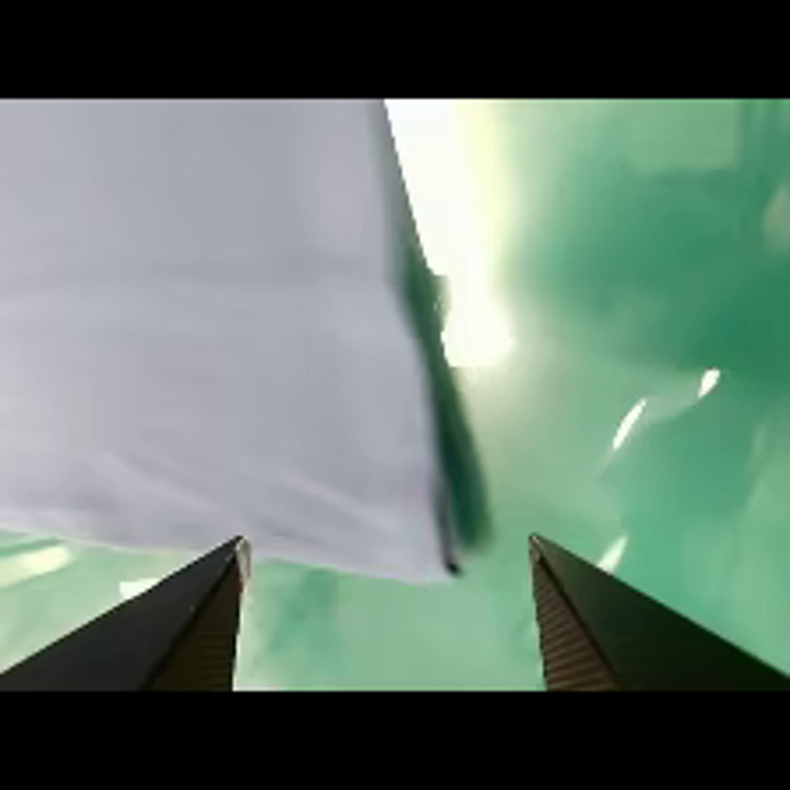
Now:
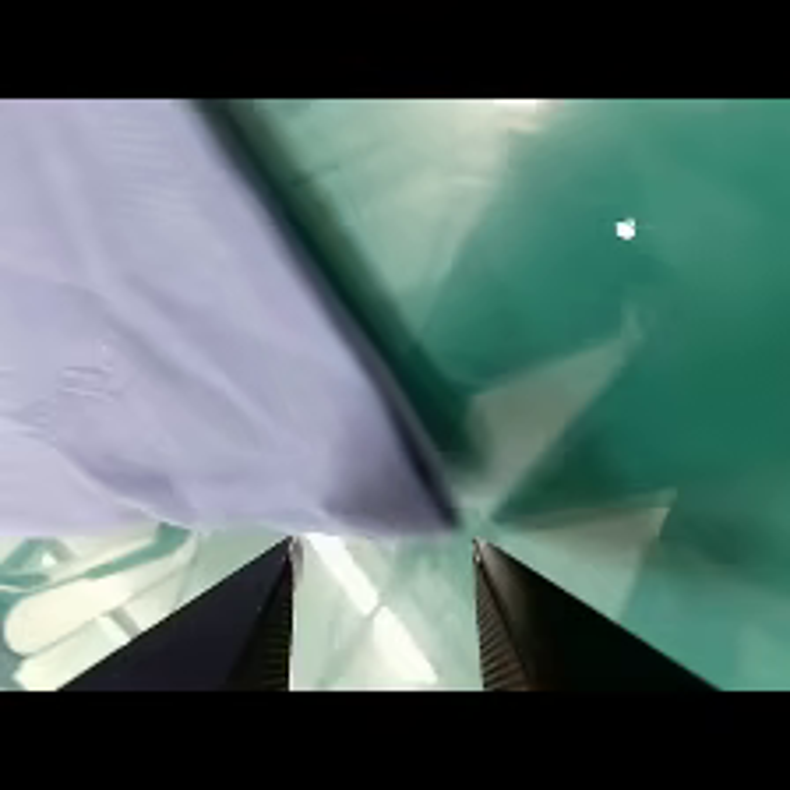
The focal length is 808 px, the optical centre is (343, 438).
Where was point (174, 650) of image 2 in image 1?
on the gripper
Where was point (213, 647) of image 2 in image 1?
on the gripper
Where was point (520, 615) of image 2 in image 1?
on the gripper
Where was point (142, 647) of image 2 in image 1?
on the gripper
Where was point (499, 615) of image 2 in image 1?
on the gripper
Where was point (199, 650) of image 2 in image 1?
on the gripper
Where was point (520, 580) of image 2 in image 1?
on the gripper
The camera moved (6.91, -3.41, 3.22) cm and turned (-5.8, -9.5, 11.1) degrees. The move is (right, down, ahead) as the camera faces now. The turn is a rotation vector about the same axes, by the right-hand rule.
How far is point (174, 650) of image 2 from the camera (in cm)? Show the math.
Same point in image 1: it moves with the camera, so can't triangulate
Depth by eye ≈ 11.4 cm
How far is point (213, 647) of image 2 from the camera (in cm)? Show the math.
Same point in image 1: it moves with the camera, so can't triangulate
Depth by eye ≈ 11.6 cm
